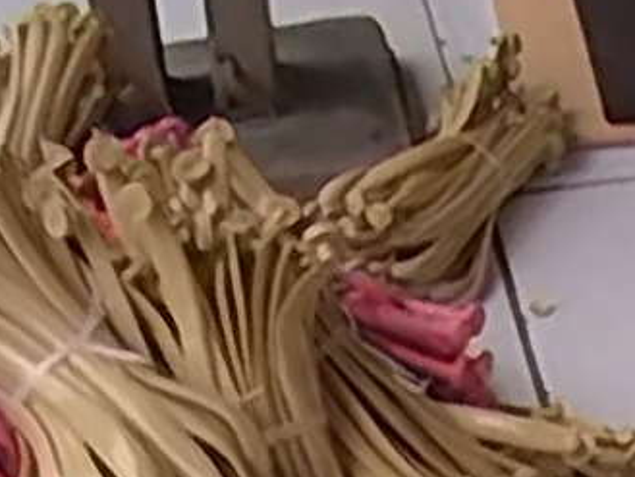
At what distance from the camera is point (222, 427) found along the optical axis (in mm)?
494

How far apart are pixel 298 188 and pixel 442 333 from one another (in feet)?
0.70

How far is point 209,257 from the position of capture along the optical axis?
1.697 ft

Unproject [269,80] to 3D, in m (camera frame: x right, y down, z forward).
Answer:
(-0.027, -0.089, 0.873)

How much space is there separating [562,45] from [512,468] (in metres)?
0.51

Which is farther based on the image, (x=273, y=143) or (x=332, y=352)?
(x=273, y=143)

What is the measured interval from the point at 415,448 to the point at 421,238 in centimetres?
22.2

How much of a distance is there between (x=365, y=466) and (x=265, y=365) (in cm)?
5.2

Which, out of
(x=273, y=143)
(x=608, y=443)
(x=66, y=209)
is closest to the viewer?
(x=66, y=209)

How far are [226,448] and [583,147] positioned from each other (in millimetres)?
428

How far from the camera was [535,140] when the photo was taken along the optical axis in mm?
830

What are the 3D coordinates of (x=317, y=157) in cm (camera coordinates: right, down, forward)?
(0.0, -4.3, 82.6)

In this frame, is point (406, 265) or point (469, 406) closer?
point (469, 406)

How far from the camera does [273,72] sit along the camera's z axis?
0.87 meters

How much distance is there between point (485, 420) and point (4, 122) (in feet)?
1.11

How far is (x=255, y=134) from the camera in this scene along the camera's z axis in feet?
2.80

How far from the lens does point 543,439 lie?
1.843ft

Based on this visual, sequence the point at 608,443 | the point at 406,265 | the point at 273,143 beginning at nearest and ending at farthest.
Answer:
the point at 608,443
the point at 406,265
the point at 273,143

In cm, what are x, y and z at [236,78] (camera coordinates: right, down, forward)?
(-4.4, -8.8, 84.8)

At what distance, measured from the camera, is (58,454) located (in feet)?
1.60

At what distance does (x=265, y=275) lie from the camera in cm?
51.6

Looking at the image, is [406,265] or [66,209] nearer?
[66,209]

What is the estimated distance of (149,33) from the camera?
0.87 meters
